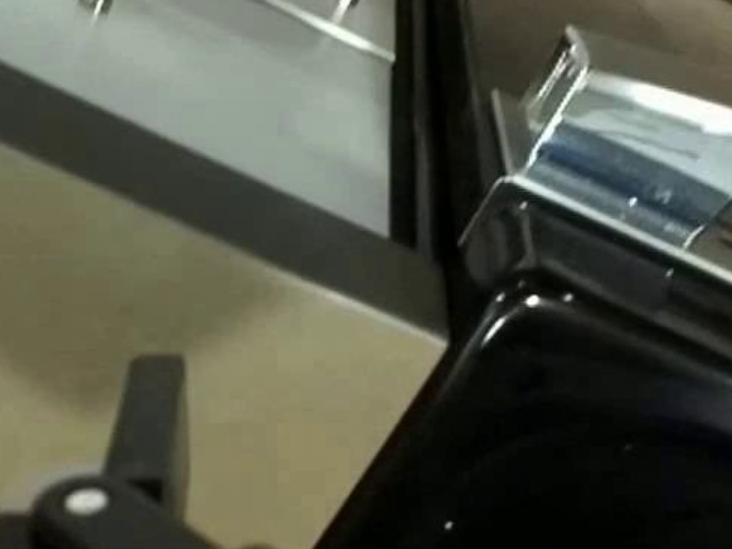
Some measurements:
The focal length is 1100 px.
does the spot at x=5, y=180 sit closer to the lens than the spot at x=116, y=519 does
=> no
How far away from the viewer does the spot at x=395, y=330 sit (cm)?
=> Around 26.1 centimetres.
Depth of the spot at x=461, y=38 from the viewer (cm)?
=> Approximately 40.0 centimetres.
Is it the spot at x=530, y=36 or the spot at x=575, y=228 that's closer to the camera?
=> That's the spot at x=575, y=228.
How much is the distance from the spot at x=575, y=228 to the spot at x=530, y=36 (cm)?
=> Somewhere around 16.9 centimetres.
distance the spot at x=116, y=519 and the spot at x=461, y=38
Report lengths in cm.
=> Looks like 31.5 centimetres.
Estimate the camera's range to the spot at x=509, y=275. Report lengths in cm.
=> Close to 26.2 centimetres.
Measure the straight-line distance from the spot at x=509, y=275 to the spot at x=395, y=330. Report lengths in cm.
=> They're about 3.0 centimetres apart.
